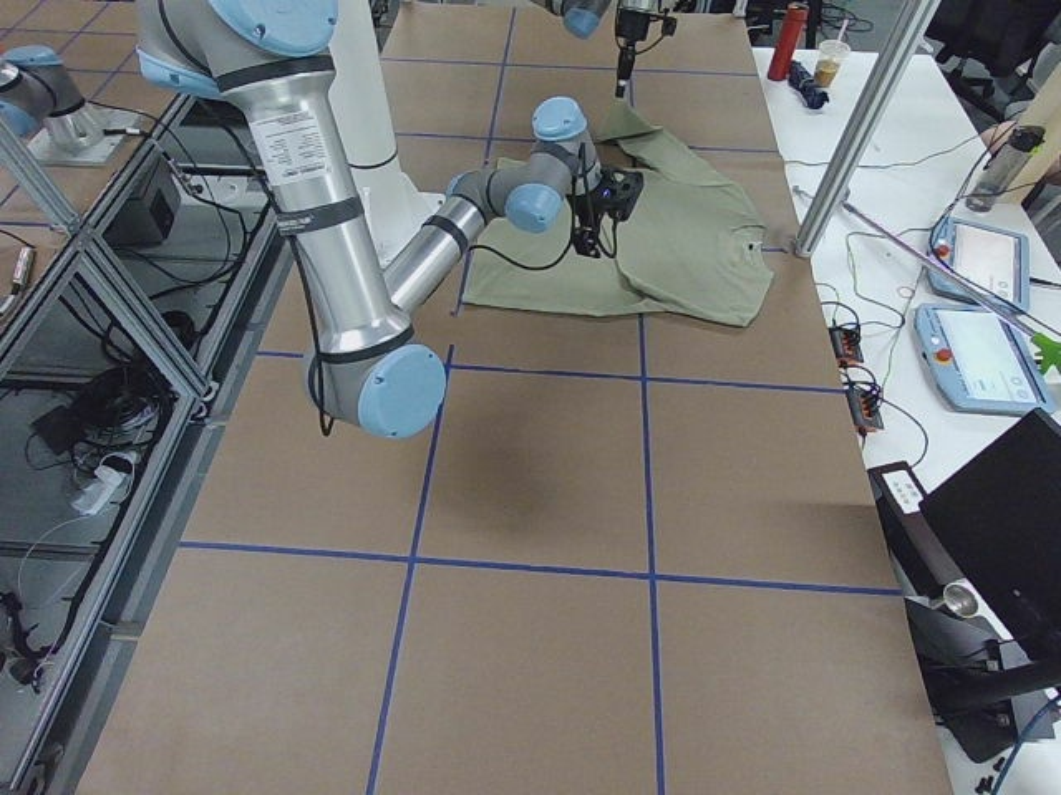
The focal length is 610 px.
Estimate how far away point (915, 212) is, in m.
1.700
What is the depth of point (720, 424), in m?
1.179
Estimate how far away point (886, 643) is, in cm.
94.5
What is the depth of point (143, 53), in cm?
64.1
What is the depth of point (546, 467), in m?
1.118
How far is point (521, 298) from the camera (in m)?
1.344
